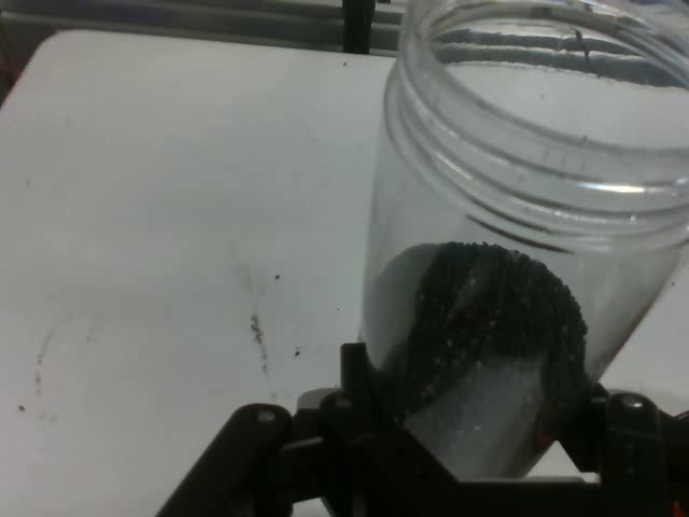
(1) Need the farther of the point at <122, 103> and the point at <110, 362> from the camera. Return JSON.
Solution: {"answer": "point at <122, 103>"}
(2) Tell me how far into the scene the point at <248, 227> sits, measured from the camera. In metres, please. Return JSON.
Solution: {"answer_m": 0.43}
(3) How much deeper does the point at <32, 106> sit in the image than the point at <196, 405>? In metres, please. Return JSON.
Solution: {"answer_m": 0.14}
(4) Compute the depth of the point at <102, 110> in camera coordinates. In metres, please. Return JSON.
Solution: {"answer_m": 0.49}
